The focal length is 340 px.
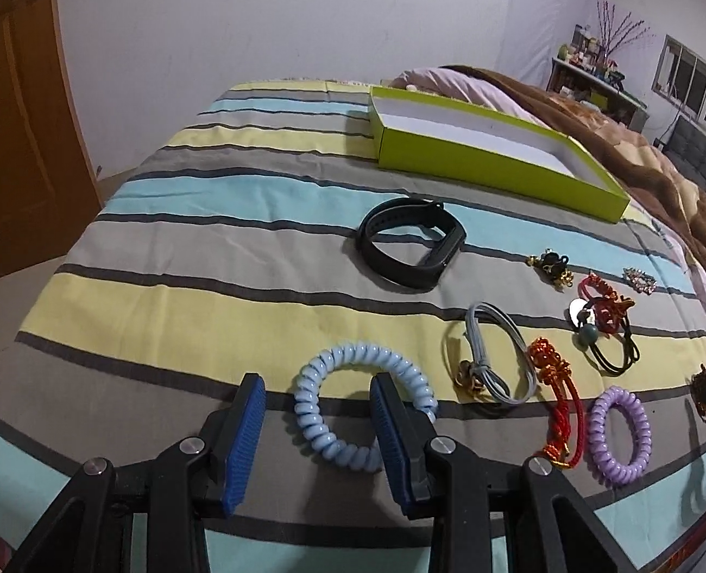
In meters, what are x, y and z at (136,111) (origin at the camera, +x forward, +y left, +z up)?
(0.889, 0.757, 0.643)

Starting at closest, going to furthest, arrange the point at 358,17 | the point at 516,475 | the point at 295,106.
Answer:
the point at 516,475 < the point at 295,106 < the point at 358,17

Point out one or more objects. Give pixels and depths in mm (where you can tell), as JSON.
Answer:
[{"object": "white floor", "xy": [478, 135], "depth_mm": 351}, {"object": "pale blue spiral hair tie", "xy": [360, 419]}]

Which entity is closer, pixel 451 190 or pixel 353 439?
pixel 353 439

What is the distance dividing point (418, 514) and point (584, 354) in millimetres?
149

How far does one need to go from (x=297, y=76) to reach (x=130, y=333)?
131.2 centimetres

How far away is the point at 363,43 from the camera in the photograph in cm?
113.1

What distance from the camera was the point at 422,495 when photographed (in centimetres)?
6.6

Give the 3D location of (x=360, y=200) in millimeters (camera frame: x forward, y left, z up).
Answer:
(216, -5, 57)

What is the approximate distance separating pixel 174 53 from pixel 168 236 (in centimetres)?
112.5

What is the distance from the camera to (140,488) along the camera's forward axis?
5.7 centimetres

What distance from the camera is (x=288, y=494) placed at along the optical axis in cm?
9.6

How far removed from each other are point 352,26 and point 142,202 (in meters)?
1.324

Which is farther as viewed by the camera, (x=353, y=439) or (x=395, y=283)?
(x=395, y=283)

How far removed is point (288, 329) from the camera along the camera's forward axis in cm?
14.3

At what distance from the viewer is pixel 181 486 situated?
0.187 feet

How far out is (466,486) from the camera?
6.2cm

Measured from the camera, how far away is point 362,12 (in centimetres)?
101.9
